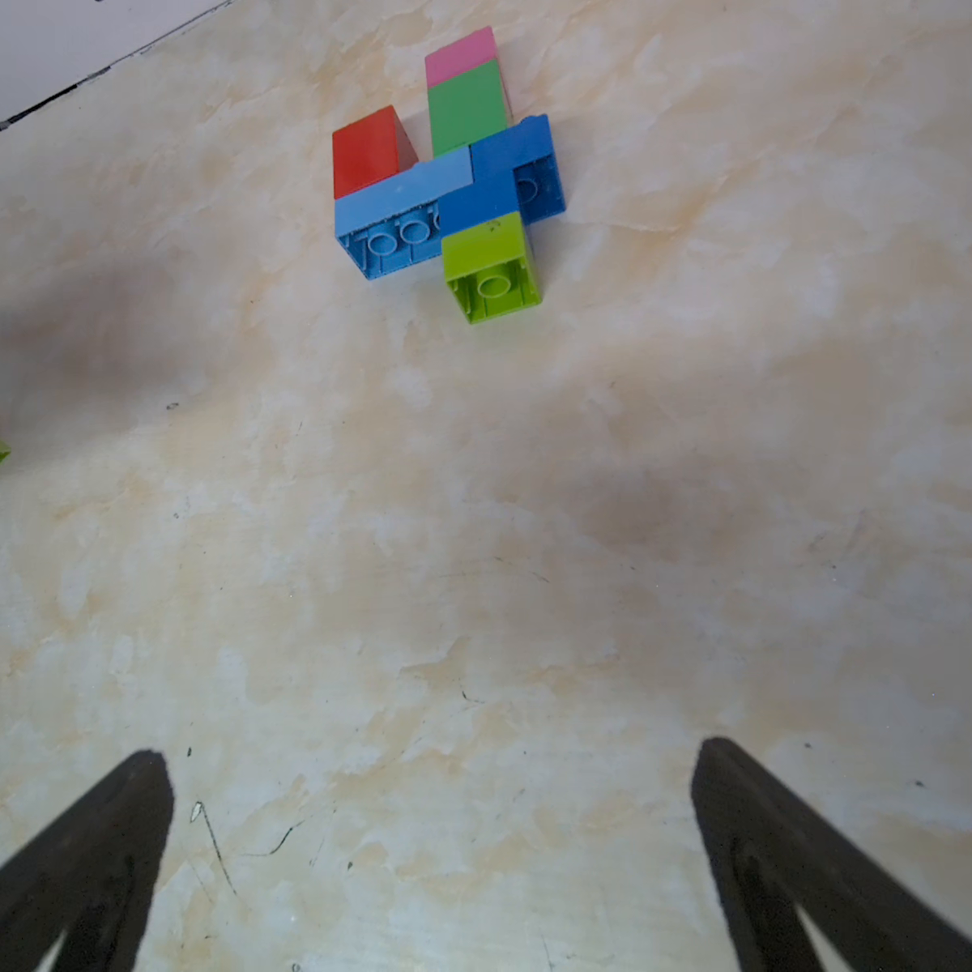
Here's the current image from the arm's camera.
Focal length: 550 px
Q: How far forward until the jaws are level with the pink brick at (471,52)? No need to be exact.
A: ~9 inches.
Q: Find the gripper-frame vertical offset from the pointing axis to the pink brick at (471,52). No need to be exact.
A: 5 inches up.
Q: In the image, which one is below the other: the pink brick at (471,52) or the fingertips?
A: The fingertips.
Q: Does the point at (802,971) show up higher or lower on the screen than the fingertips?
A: Lower.
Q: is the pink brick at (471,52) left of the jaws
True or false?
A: False.
